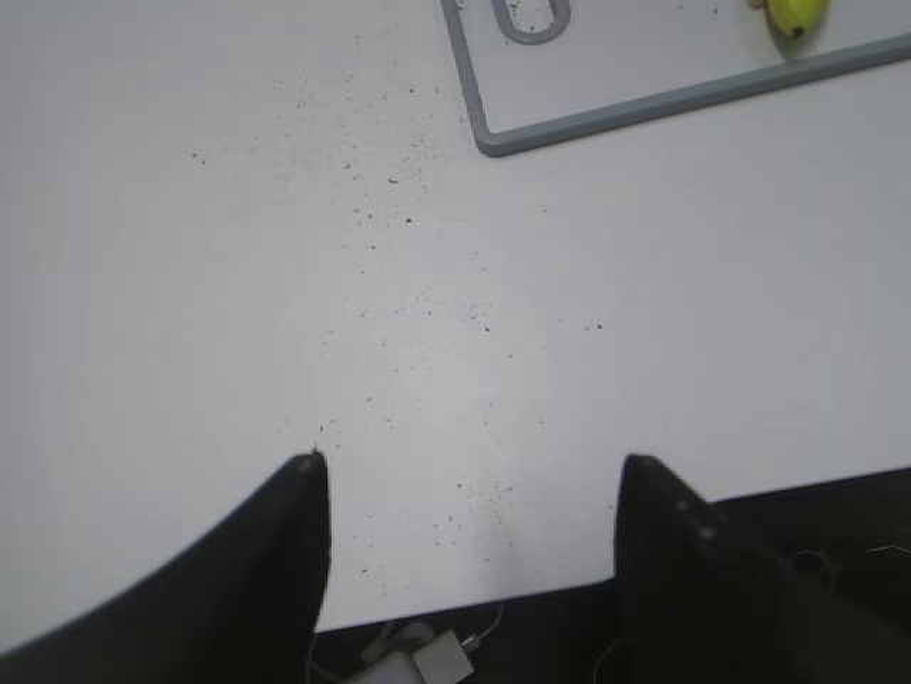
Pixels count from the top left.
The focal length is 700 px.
Question: Tell me whether the banana at 799,22 sits left of the fingers.
Answer: No

Question: What depth would a depth sensor at the camera report for the banana at 799,22? A rough figure will do.
Answer: 337 millimetres or so.

Question: Q: Based on the wrist camera image, which vertical direction must the end effector shift to point directly at the banana at 799,22?
Answer: Head up to aim at the banana at 799,22.

